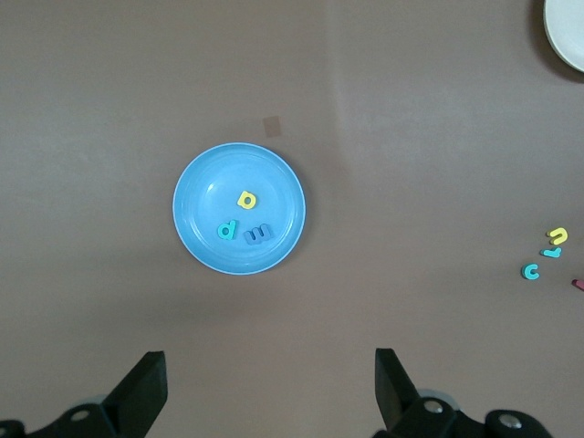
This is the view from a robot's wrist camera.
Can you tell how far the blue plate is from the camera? 0.544 m.
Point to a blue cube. I can't find the blue cube in this picture.
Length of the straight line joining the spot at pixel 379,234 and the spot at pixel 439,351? 0.220 m.
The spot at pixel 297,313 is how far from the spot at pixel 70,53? 0.527 m.
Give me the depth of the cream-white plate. 0.507 m.
